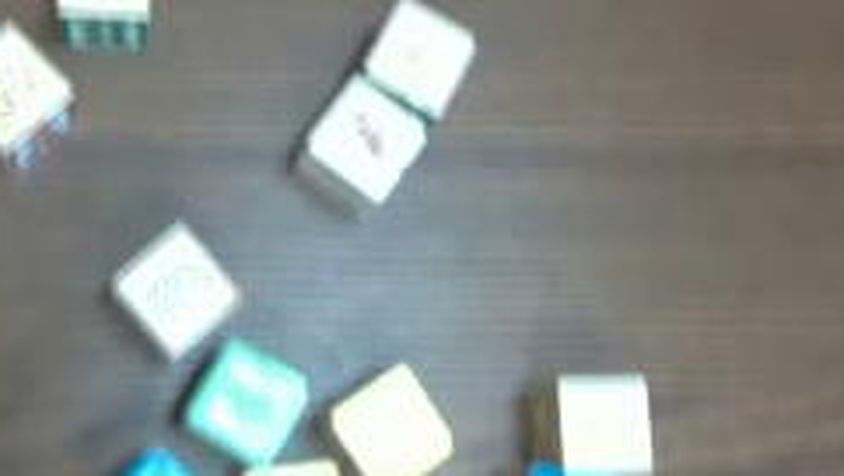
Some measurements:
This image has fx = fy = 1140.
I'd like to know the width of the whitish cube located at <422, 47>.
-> 1.2 inches
